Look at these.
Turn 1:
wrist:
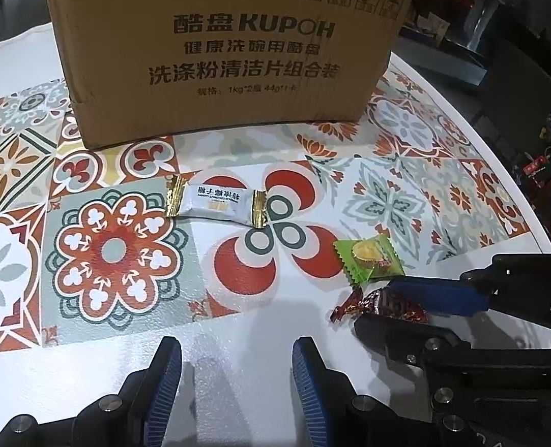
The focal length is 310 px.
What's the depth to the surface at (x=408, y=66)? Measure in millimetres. 418
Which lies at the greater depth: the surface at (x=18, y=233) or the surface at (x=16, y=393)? surface at (x=18, y=233)
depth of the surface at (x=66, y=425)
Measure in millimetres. 58
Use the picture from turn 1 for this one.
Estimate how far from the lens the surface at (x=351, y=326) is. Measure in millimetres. 158
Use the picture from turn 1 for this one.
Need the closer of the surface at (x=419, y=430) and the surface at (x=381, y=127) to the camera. surface at (x=419, y=430)
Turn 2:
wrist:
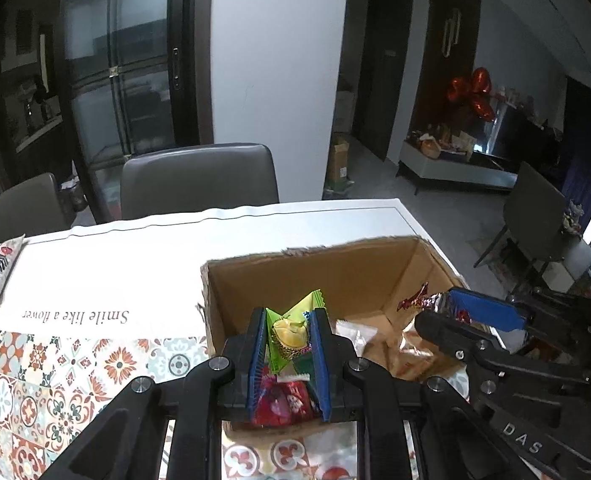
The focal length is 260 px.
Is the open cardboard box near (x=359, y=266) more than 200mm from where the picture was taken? yes
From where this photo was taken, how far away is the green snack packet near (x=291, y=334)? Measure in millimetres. 124
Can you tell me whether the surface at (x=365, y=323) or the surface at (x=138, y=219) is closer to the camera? surface at (x=365, y=323)
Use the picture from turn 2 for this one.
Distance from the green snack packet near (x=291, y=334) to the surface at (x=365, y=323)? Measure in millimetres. 250
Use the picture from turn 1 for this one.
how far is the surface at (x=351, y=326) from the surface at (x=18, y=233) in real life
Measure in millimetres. 209
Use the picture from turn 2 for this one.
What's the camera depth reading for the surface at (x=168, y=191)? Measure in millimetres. 530
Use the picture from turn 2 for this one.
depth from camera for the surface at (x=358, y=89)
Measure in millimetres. 2934
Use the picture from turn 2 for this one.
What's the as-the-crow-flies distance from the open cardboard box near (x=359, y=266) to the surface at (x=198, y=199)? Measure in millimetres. 418
